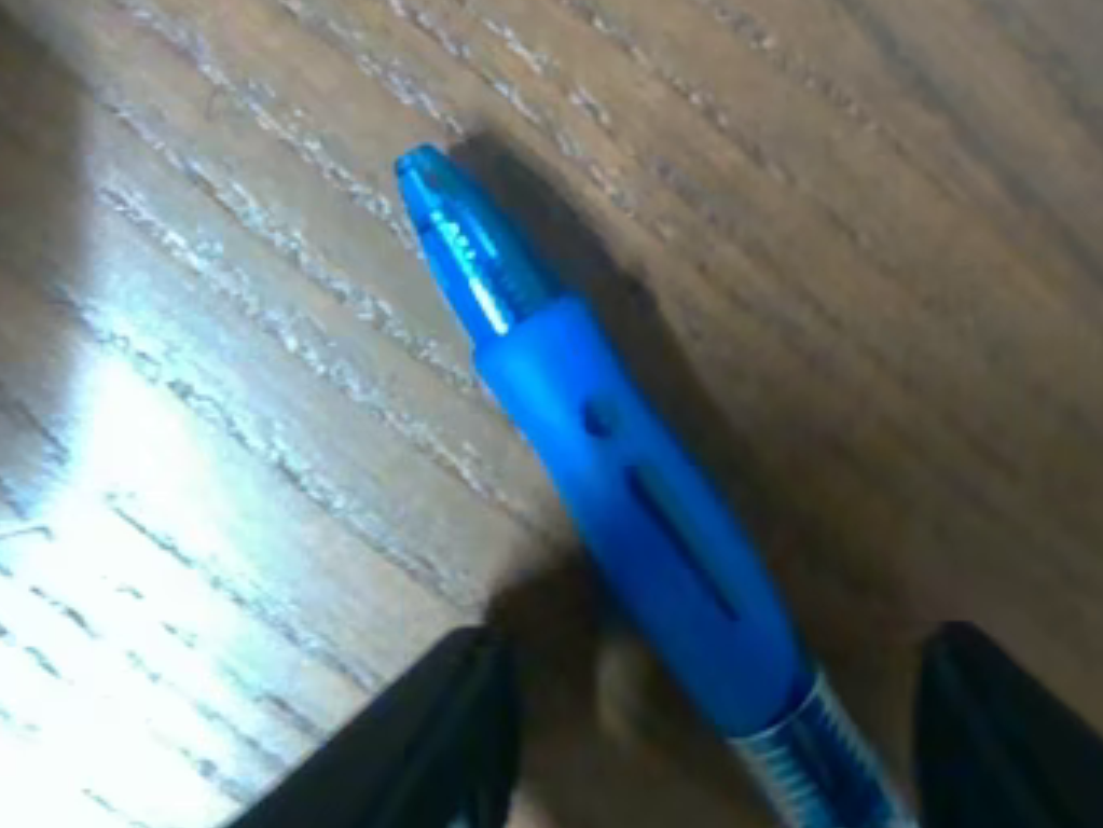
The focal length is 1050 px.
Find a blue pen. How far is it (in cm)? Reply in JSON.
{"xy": [661, 532], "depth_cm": 8.9}
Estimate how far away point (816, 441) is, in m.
0.10
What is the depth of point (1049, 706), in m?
0.08
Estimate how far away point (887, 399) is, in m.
0.10
